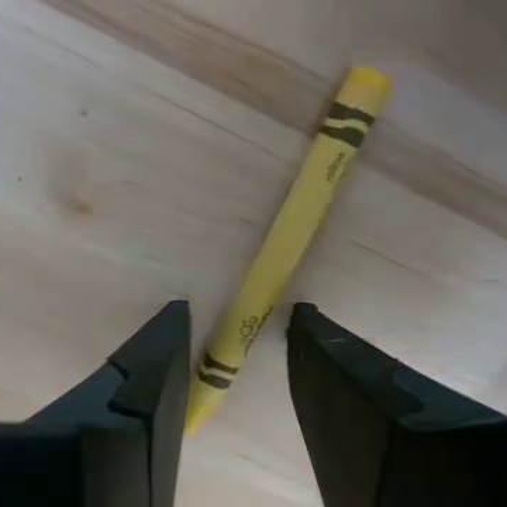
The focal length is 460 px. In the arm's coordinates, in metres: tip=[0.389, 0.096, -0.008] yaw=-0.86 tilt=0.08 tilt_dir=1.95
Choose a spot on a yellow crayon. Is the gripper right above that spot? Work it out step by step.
Yellow crayon: pixel (297, 226)
Where the gripper would land: (246, 328)
Gap right in the image ≈ 0.011 m
Gap up in the image ≈ 0.026 m
Image right, in the arm's axes = (cos(yaw), sin(yaw)) = (cos(-0.86), sin(-0.86)) = (0.652, -0.758)
Image up, in the arm's axes = (-sin(yaw), cos(yaw)) = (0.758, 0.652)
Move = gap right · image right + gap up · image up = 0.011 · (0.652, -0.758) + 0.026 · (0.758, 0.652) = (0.027, 0.009) m
New position = tip + move = (0.389, 0.096) + (0.027, 0.009) = (0.416, 0.105) m
Length of the move = √(0.027² + 0.009²) = 0.028 m
Lined up (within 0.02 m)? 0.028 ≥ 0.02, so no
